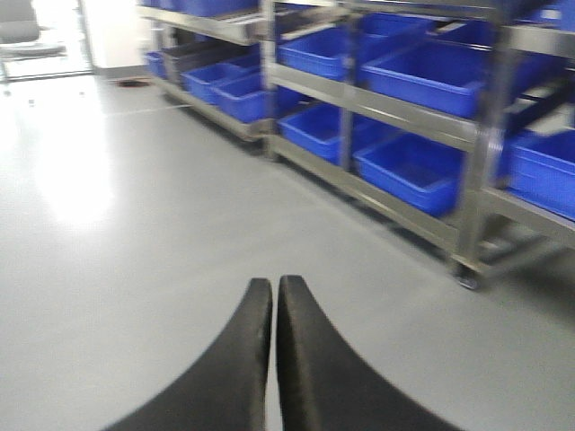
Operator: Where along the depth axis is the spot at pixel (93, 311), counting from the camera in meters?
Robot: 1.50 m.
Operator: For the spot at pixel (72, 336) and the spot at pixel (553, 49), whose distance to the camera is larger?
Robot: The spot at pixel (72, 336).
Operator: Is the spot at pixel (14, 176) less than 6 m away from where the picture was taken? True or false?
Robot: True.
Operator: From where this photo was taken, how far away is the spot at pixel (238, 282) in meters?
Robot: 1.61 m.
